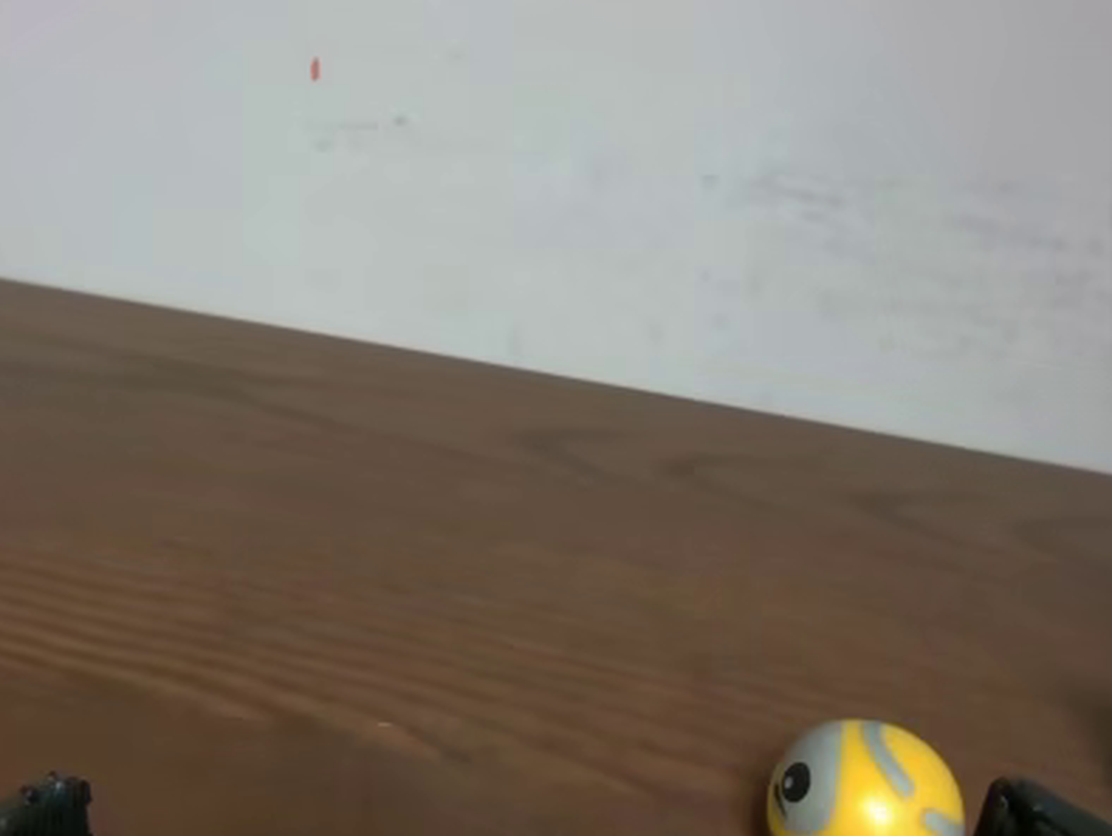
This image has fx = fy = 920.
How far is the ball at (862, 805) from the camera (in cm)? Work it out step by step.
Actual span ≈ 5.6 cm
Edges: (768, 821), (957, 789)
Span in pixels = √((957 - 768)² + (821 - 789)²) = 192 px
Depth = focal length · actual span / span in pixels = 920 · 5.6 / 192 = 26.8 cm
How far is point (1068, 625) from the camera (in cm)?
44.7
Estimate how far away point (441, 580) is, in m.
0.413
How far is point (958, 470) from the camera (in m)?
0.579
